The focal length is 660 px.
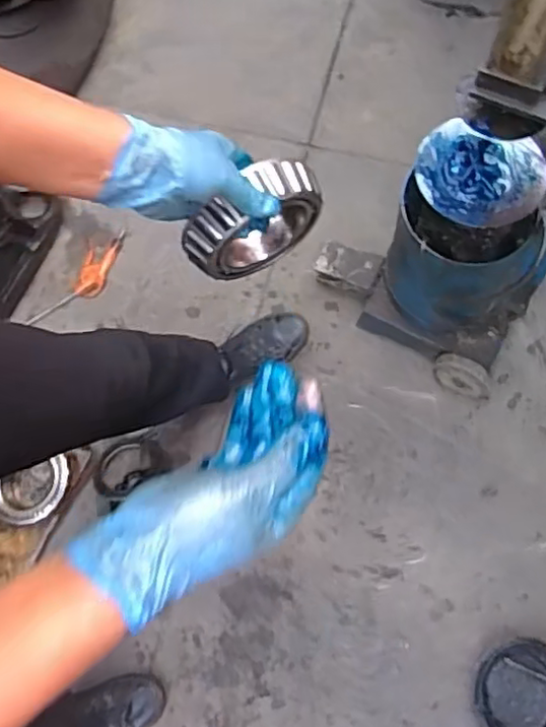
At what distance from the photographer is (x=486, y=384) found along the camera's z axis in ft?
3.80

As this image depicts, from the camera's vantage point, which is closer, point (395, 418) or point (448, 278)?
point (448, 278)

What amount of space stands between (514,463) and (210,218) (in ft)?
2.81

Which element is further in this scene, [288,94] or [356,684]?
[288,94]

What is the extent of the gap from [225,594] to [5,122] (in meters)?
0.95

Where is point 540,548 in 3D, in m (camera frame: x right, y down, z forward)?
(0.467, 0.320, 1.150)

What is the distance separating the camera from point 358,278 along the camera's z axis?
4.057 feet

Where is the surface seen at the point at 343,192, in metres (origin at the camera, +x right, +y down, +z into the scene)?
(0.155, -0.375, 1.408)

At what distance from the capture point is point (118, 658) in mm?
1159

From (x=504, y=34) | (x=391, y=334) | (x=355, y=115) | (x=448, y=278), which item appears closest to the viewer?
(x=504, y=34)

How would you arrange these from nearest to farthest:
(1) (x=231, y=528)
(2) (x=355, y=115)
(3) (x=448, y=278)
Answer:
(1) (x=231, y=528) < (3) (x=448, y=278) < (2) (x=355, y=115)

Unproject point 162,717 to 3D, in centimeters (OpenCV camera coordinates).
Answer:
(-16.7, 54.8, 111.9)

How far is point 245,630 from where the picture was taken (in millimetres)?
1157

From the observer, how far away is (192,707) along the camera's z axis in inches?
44.36

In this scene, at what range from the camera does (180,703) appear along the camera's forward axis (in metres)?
1.13

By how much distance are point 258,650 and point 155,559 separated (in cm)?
88.2

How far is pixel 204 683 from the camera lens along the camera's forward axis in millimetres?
1136

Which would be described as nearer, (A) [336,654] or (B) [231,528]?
(B) [231,528]

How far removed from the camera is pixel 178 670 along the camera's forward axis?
1.14 metres

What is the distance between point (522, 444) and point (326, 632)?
47.4 centimetres

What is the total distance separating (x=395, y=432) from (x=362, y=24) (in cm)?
101.5

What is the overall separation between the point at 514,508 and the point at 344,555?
31.2 centimetres

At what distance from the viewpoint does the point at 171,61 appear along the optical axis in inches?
61.06
